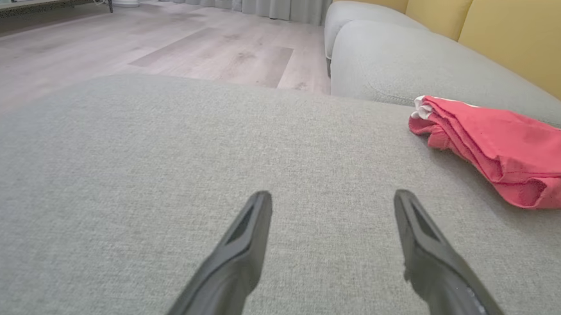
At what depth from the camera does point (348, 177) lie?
0.26 m

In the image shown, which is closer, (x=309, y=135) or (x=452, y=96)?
(x=309, y=135)

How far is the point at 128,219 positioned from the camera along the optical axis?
8.33 inches

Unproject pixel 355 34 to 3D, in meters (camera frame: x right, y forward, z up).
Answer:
(0.289, 1.204, 0.474)

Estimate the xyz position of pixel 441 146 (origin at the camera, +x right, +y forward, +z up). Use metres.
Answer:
(0.153, 0.281, 0.011)

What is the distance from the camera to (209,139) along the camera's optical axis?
30.0cm

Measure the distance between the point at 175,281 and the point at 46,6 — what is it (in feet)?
10.30

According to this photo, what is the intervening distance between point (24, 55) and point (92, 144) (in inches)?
70.18

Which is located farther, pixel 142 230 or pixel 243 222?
pixel 142 230

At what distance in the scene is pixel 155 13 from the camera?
2.95 meters

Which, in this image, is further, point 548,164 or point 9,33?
point 9,33

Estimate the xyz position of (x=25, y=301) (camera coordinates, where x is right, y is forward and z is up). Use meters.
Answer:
(-0.126, 0.166, -0.072)

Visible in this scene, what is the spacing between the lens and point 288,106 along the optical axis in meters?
0.39

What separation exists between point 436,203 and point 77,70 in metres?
1.71

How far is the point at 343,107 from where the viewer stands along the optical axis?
0.41 m

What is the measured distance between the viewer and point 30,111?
0.36 meters

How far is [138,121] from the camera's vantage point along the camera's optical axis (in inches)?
12.85

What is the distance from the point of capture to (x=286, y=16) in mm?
3616

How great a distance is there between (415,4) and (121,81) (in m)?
2.48

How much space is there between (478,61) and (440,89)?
0.44 m

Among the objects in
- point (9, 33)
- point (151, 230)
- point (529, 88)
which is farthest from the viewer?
point (9, 33)

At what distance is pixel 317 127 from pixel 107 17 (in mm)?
2787

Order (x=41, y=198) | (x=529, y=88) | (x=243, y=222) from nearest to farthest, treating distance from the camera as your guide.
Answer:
(x=243, y=222) < (x=41, y=198) < (x=529, y=88)
